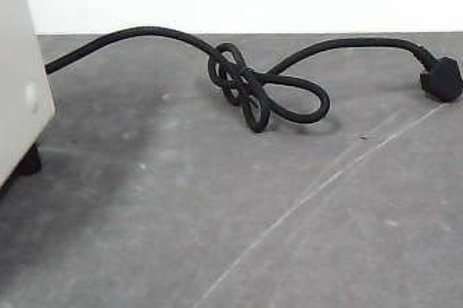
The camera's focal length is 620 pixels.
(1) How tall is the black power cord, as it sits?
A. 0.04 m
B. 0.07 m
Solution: A
